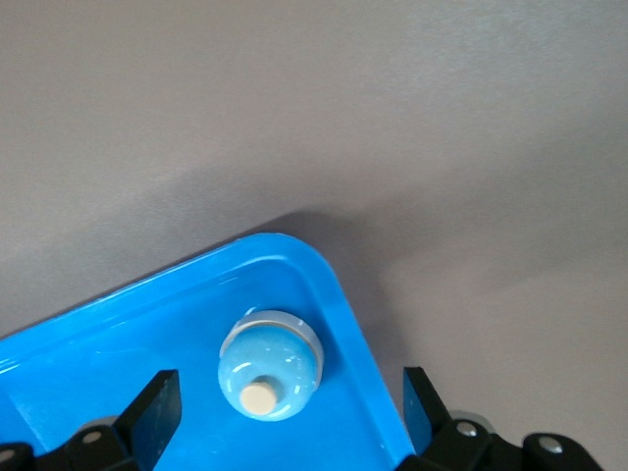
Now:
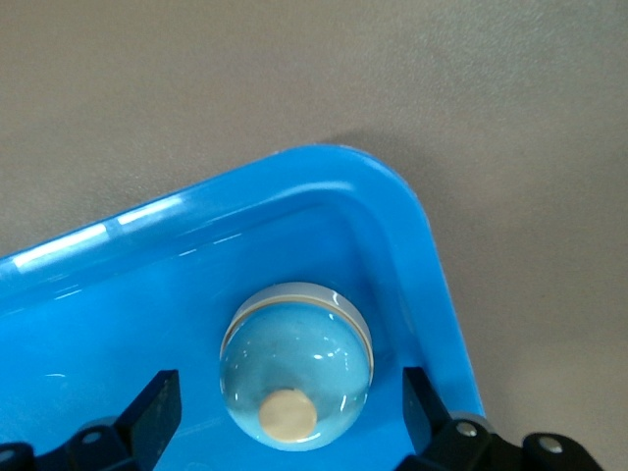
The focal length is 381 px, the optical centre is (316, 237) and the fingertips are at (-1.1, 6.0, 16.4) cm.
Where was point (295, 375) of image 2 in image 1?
[263, 373]
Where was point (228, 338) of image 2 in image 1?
[225, 347]
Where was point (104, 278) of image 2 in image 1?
[142, 311]
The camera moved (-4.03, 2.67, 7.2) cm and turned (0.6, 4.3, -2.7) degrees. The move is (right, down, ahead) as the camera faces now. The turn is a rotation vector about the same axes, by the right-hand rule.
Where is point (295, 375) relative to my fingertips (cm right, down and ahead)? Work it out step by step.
In image 1: (263, 373)
Lens distortion: small
Without the rotation = (263, 373) rotated by (-0.6, -4.3, 2.7) degrees = (227, 376)
Parallax in x = 227 - 295 = -68 px
Pixels from centre = 227 - 316 = -89 px
Depth = (focal length · move right - pixels from centre · move ahead) / parallax = (381 · (-4.03) - (-89) · 7.2) / (-68) = (-1535.43 - (-640.8)) / (-68) = -894.63 / (-68) = 13.2 cm
Right of the camera = (x - centre x) · depth / focal length = (295 - 316) · 13.2 / 381 = -0.7 cm
Down from the camera = (y - centre y) · depth / focal length = (375 - 237) · 13.2 / 381 = 4.8 cm
From the fingertips = (right, down, depth) - fingertips = (-0.7, 4.8, 13.2) - (-1.1, 6.0, 16.4) = (0.4, -1.2, -3.2) cm
Between the fingers? maybe
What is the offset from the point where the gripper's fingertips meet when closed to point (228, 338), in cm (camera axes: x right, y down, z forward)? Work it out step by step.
In image 1: (225, 347)
Lens distortion: small
Without the rotation = (225, 347) rotated by (-0.6, -4.3, 2.7) degrees = (188, 349)
Parallax in x = 188 - 228 = -40 px
Pixels from centre = 188 - 316 = -128 px
Depth = (focal length · move right - pixels from centre · move ahead) / parallax = (381 · (-4.03) - (-128) · 7.2) / (-40) = (-1535.43 - (-921.6)) / (-40) = -613.83 / (-40) = 15.3 cm
Right of the camera = (x - centre x) · depth / focal length = (228 - 316) · 15.3 / 381 = -3.5 cm
Down from the camera = (y - centre y) · depth / focal length = (338 - 237) · 15.3 / 381 = 4.1 cm
From the fingertips = (right, down, depth) - fingertips = (-3.5, 4.1, 15.3) - (-1.1, 6.0, 16.4) = (-2.4, -1.9, -1.1) cm
Between the fingers? no
